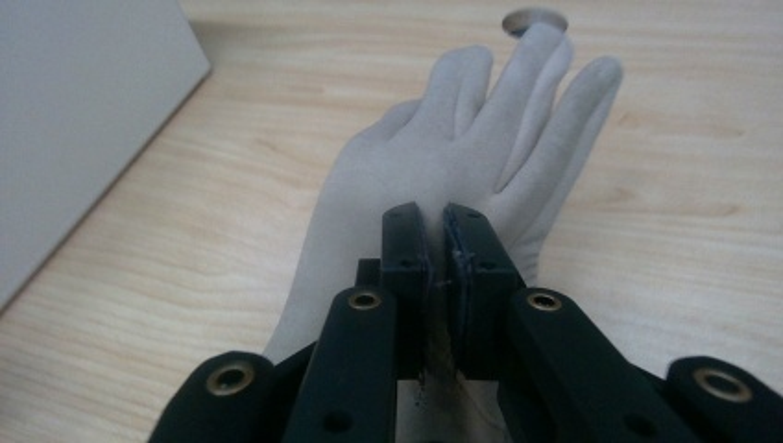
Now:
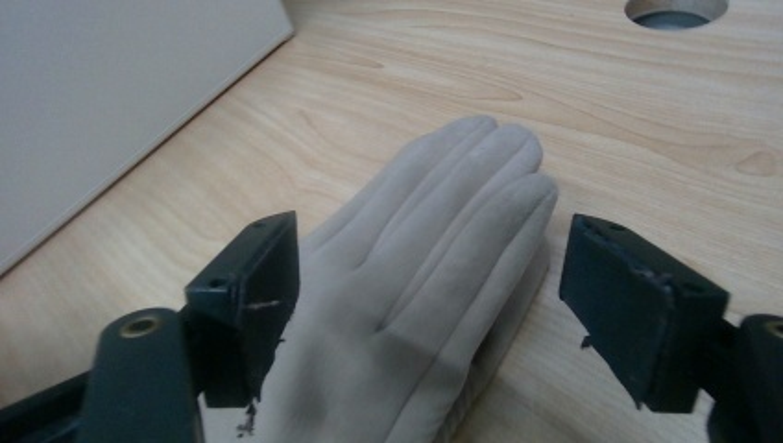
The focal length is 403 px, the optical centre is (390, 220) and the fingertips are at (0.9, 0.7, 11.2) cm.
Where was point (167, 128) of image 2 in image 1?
[105, 180]
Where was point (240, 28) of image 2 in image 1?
[165, 69]
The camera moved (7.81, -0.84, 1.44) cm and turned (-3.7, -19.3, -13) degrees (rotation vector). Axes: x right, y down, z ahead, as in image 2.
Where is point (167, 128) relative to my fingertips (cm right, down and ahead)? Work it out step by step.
Same point in image 1: (105, 180)
Lens distortion: small
Without the rotation = (105, 180) rotated by (3.7, 19.3, 13) degrees = (288, 121)
Disparity in x = 288 - 167 = 121 px
Pixels from centre = 288 - 390 = -102 px
Depth = (focal length × move right - pixels from centre × move ahead) / disparity = (403 × 7.81 - (-102) × 1.44) / 121 = (3147.43 - (-146.88)) / 121 = 3294.31 / 121 = 27.2 cm
Right of the camera ≈ -15.2 cm
Down from the camera ≈ -6.3 cm
Offset = (right, down, depth) - fingertips = (-15.2, -6.3, 27.2) - (0.9, 0.7, 11.2) = (-16.1, -7.0, 16.0) cm
Would the fingertips close on that exact spot? no
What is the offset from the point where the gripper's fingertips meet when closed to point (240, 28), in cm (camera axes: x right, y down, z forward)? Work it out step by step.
Same point in image 1: (165, 69)
Lens distortion: small
Without the rotation = (165, 69) rotated by (3.7, 19.3, 13) degrees = (353, 27)
Disparity in x = 353 - 240 = 113 px
Pixels from centre = 353 - 390 = -37 px
Depth = (focal length × move right - pixels from centre × move ahead) / disparity = (403 × 7.81 - (-37) × 1.44) / 113 = (3147.43 - (-53.28)) / 113 = 3200.71 / 113 = 28.3 cm
Right of the camera ≈ -10.6 cm
Down from the camera ≈ -13.7 cm
Offset = (right, down, depth) - fingertips = (-10.6, -13.7, 28.3) - (0.9, 0.7, 11.2) = (-11.5, -14.4, 17.1) cm
Would the fingertips close on that exact spot? no
